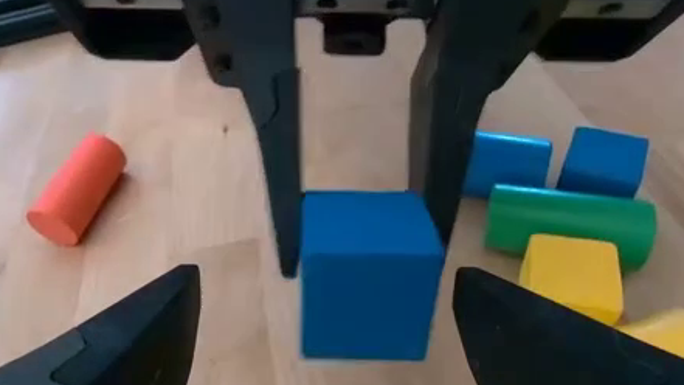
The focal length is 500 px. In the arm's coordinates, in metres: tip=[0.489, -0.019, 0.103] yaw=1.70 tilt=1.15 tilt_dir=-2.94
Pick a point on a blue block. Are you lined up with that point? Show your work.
Blue block: pixel (371, 247)
Where the gripper would land if lowered straight down: (331, 296)
Offset right in the image ≈ 0.010 m
Offset up in the image ≈ 0.004 m
Image right, in the arm's axes = (cos(yaw), sin(yaw)) = (cos(1.70), sin(1.70)) = (-0.129, 0.992)
Image up, in the arm's axes = (-sin(yaw), cos(yaw)) = (-0.992, -0.129)
Move = offset right · image right + offset up · image up = 0.010 · (-0.129, 0.992) + 0.004 · (-0.992, -0.129) = (-0.005, 0.009) m
Goal = tip + move = (0.489, -0.019) + (-0.005, 0.009) = (0.484, -0.010) m
Distance to move = √((-0.005)² + 0.009²) = 0.010 m
Lined up (within 0.02 m)? 0.010 < 0.02, so yes
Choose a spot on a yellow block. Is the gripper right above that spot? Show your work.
Yellow block: pixel (678, 332)
Where the gripper would land if lowered straight down: (331, 296)
Offset right in the image ≈ 0.108 m
Offset up in the image ≈ 0.024 m, ignoring height (the point only appears below the landing spot because of the viewpoint)
Image right, in the arm's axes = (cos(yaw), sin(yaw)) = (cos(1.70), sin(1.70)) = (-0.129, 0.992)
Image up, in the arm's axes = (-sin(yaw), cos(yaw)) = (-0.992, -0.129)
Move = offset right · image right + offset up · image up = 0.108 · (-0.129, 0.992) + 0.024 · (-0.992, -0.129) = (-0.038, 0.104) m
Goal = tip + move = (0.489, -0.019) + (-0.038, 0.104) = (0.451, 0.085) m
Distance to move = √((-0.038)² + 0.104²) = 0.111 m
Lined up (within 0.02 m)? 0.111 ≥ 0.02, so no
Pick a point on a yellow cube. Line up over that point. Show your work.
Yellow cube: pixel (571, 274)
Where the gripper would land if lowered straight down: (331, 296)
Offset right in the image ≈ 0.083 m
Offset up in the image ≈ 0.049 m
Image right, in the arm's axes = (cos(yaw), sin(yaw)) = (cos(1.70), sin(1.70)) = (-0.129, 0.992)
Image up, in the arm's axes = (-sin(yaw), cos(yaw)) = (-0.992, -0.129)
Move = offset right · image right + offset up · image up = 0.083 · (-0.129, 0.992) + 0.049 · (-0.992, -0.129) = (-0.059, 0.076) m
Goal = tip + move = (0.489, -0.019) + (-0.059, 0.076) = (0.430, 0.057) m
Distance to move = √((-0.059)² + 0.076²) = 0.096 m
Lined up before the move (within 0.02 m)? 0.096 ≥ 0.02, so no
